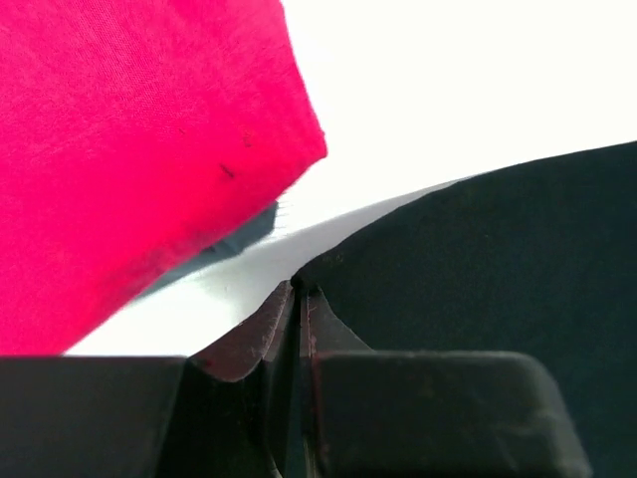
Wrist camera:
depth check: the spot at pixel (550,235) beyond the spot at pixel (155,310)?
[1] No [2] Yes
[2]
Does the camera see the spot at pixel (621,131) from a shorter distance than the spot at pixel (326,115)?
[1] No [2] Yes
[1]
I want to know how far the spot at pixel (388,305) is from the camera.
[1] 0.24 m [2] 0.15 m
[1]
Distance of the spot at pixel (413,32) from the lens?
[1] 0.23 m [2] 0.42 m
[1]
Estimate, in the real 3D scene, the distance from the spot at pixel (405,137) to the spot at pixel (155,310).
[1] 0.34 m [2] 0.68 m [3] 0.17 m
[3]
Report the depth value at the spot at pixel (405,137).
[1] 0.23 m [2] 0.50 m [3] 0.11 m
[1]
